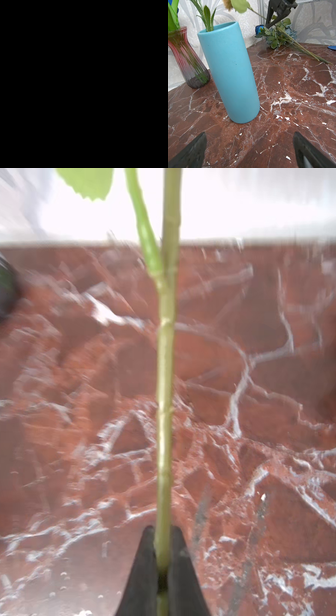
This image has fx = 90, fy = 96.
- nearer item, point (x=329, y=143) vs point (x=313, y=112): Point (x=329, y=143)
- nearer item, point (x=237, y=133) vs point (x=306, y=7): Point (x=237, y=133)
- nearer item, point (x=329, y=142) vs point (x=320, y=66): Point (x=329, y=142)
- distance from camera to point (x=315, y=130): 22.3 centimeters
- estimated 3D distance, point (x=329, y=143) to point (x=320, y=66): 30.0 centimeters
- distance between point (x=237, y=133) and point (x=313, y=112): 20.7 centimeters
